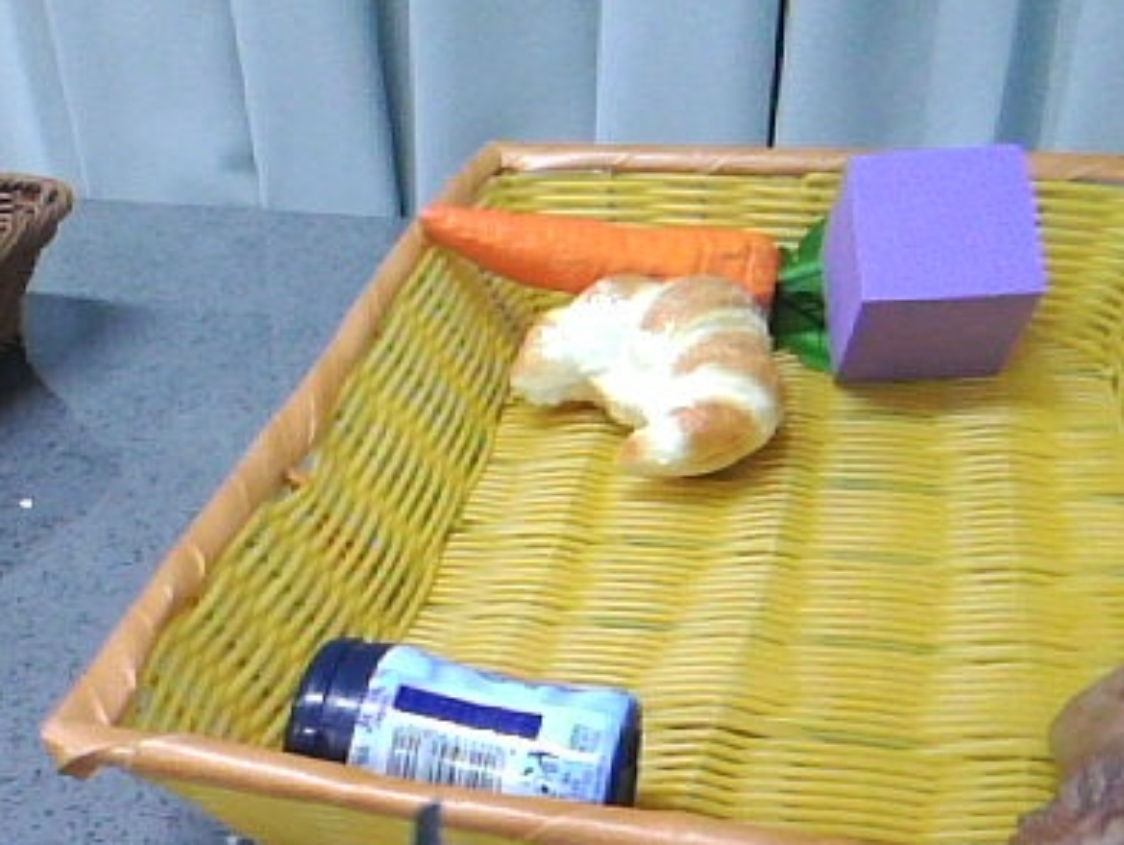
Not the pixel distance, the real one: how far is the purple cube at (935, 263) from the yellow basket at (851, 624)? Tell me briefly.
14.4 cm
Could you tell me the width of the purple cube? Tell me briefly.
7.2 cm, roughly.
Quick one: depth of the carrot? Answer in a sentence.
The camera is 52.8 cm from the carrot.
